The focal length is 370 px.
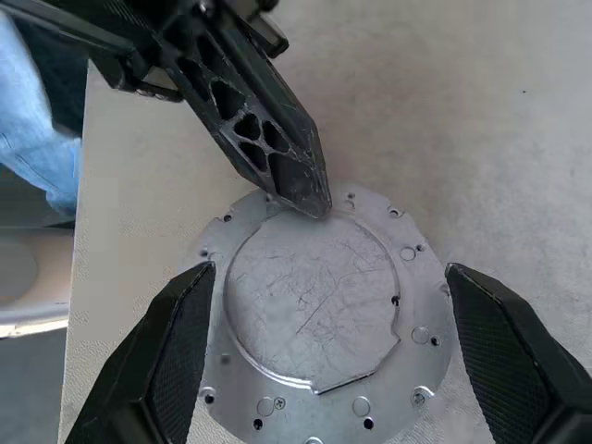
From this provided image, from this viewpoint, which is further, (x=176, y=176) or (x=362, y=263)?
(x=176, y=176)

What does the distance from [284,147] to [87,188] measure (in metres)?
0.122

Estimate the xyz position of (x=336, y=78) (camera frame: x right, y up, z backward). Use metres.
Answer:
(0.026, 0.084, -0.215)

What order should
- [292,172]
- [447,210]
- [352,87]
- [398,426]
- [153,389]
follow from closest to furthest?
1. [153,389]
2. [398,426]
3. [292,172]
4. [447,210]
5. [352,87]

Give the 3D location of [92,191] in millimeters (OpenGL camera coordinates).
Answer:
(-98, 14, -179)

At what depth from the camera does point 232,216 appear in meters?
0.120

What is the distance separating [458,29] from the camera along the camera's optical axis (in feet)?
0.775

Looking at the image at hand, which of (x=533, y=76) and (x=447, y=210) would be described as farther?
(x=533, y=76)

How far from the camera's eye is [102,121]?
0.201 meters

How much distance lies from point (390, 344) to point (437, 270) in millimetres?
27

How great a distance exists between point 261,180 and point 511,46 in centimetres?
20.6

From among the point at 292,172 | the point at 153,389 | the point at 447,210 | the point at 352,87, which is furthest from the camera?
the point at 352,87

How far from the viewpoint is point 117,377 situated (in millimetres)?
63

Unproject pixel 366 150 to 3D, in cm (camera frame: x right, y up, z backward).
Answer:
(3.9, 3.7, -18.9)

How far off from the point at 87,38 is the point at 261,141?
5.3cm

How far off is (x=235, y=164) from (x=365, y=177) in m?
0.082

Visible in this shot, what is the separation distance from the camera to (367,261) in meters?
0.110

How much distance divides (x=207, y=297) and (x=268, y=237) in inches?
1.08

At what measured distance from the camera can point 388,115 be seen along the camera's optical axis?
0.659ft

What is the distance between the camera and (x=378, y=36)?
9.18 inches

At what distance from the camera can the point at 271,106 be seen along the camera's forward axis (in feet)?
0.334

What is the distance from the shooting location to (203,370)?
0.099 meters

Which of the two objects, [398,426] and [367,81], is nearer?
[398,426]
